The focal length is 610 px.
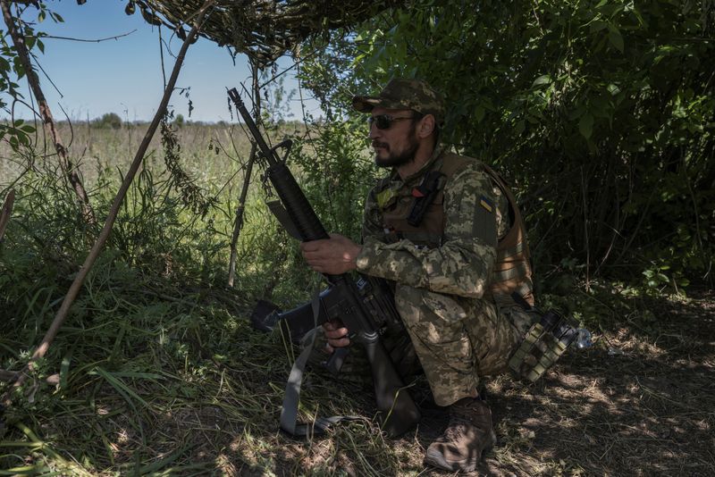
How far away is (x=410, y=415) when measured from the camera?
8.68 ft

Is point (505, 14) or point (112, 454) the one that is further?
point (505, 14)

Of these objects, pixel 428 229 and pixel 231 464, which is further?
pixel 428 229

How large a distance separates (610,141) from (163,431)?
10.6ft

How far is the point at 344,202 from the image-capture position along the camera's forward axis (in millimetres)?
4500

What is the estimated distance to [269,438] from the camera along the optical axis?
2.44 metres

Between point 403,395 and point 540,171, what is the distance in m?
2.43

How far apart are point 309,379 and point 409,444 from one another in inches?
22.2

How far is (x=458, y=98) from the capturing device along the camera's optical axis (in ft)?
11.1

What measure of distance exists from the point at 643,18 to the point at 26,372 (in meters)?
2.99

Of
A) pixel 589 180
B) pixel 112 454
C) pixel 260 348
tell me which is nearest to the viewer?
pixel 112 454

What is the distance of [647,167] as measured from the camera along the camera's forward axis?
4.31m

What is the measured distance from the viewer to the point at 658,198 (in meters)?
4.32

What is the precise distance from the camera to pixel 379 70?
13.2ft

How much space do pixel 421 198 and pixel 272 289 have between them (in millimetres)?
1285

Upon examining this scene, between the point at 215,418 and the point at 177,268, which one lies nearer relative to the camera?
the point at 215,418

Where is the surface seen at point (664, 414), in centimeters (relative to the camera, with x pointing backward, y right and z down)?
(-310, 157, 90)

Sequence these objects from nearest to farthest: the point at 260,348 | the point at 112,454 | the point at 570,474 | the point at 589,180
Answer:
the point at 112,454 → the point at 570,474 → the point at 260,348 → the point at 589,180

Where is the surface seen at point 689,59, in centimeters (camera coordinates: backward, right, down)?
(-332, 181, -98)

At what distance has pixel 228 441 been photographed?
234 cm

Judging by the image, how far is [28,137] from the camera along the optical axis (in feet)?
9.42

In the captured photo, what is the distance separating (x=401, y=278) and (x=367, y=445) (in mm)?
714

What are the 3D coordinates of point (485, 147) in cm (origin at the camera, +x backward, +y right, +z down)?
(-397, 84, -59)
